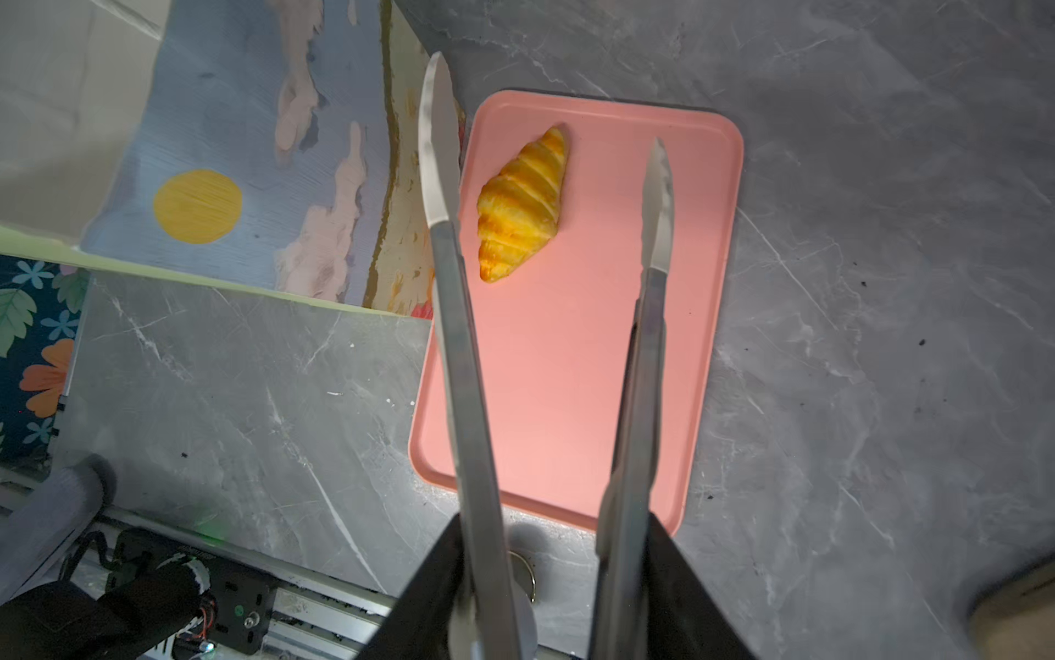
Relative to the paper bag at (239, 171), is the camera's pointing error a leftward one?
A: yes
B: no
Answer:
B
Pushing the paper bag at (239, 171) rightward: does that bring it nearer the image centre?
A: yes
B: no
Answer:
A
